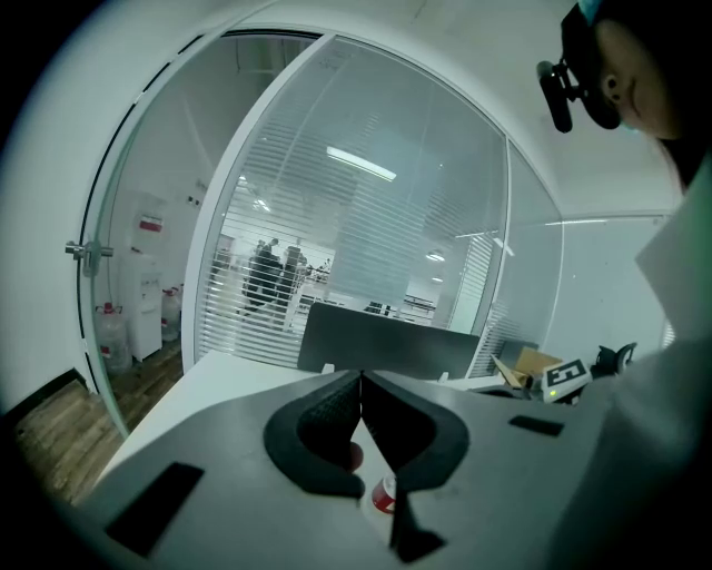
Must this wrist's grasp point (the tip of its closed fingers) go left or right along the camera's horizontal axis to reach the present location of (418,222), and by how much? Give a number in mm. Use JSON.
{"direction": "right", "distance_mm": 233}

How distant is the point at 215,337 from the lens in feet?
1.53

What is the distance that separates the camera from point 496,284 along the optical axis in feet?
2.46

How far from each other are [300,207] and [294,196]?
45mm

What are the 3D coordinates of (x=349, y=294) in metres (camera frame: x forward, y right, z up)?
(0.604, -0.035, -0.020)

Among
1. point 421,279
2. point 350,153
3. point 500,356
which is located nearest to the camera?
point 350,153

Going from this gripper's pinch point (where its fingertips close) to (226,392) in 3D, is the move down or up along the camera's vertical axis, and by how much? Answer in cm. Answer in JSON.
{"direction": "down", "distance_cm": 21.0}

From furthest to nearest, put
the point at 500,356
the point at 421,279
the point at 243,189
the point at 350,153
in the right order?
the point at 500,356 → the point at 421,279 → the point at 350,153 → the point at 243,189

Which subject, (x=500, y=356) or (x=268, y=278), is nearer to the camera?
(x=268, y=278)

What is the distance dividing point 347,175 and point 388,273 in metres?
0.39

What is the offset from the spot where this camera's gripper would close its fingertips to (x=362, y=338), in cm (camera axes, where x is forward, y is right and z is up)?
(44.8, 0.1, -11.7)

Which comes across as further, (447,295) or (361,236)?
(447,295)

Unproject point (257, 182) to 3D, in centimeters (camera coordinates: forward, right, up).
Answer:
(45.6, -34.1, 35.9)

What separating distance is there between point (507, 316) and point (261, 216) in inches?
53.11

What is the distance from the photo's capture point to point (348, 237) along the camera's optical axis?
576mm

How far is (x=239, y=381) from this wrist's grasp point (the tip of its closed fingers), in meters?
0.48

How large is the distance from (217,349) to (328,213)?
24.28 inches

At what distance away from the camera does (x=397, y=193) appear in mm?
592

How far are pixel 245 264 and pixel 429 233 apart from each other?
706 millimetres

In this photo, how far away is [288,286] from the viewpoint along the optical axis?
537 millimetres

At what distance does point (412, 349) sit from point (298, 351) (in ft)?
1.40

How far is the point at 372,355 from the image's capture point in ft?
1.90

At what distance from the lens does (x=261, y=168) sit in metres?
0.45

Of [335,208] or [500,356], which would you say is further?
[500,356]

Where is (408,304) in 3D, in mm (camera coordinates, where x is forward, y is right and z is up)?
(675, 203, -64)

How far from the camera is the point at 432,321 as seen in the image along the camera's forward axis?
0.72 meters

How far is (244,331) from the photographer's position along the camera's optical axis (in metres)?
0.50
